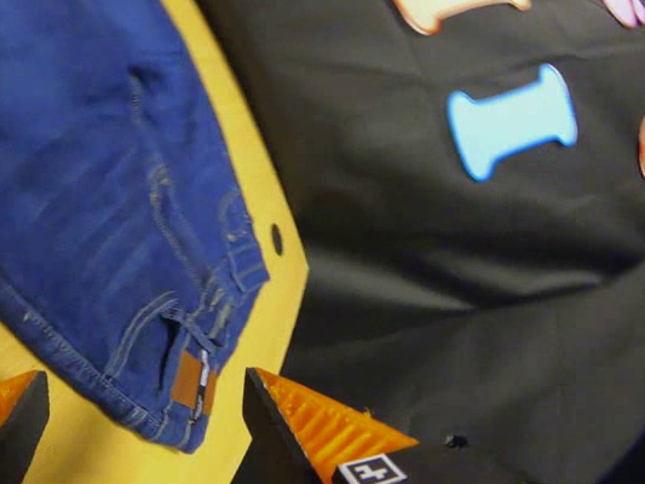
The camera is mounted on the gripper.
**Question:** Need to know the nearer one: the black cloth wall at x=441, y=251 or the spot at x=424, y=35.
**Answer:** the spot at x=424, y=35

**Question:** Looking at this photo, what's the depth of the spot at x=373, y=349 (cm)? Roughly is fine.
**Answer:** 86cm

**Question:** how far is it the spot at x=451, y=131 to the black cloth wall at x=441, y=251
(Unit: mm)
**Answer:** 281mm

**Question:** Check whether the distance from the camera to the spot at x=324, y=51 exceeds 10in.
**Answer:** yes

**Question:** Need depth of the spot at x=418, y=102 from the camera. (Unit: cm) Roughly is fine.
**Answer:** 59cm

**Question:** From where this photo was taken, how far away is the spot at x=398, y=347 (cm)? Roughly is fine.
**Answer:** 86cm

